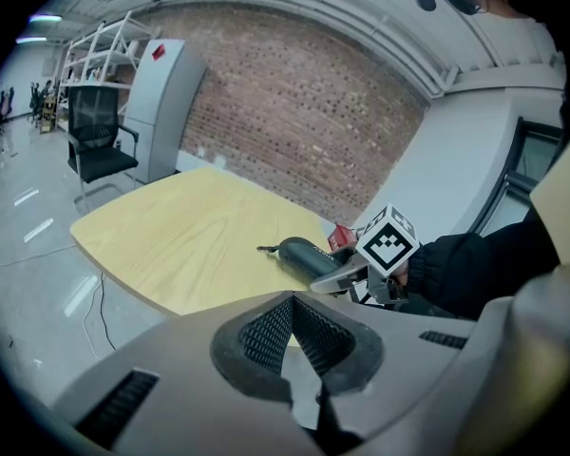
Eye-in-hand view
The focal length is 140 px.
The distance from the camera to the spot at column 269, row 257 is 31.4cm.
Judging by eye, the spot at column 348, row 120 is 123.4cm from the camera.
The 3D distance between the spot at column 269, row 257 and the spot at column 348, row 120 comes to 170.0cm.
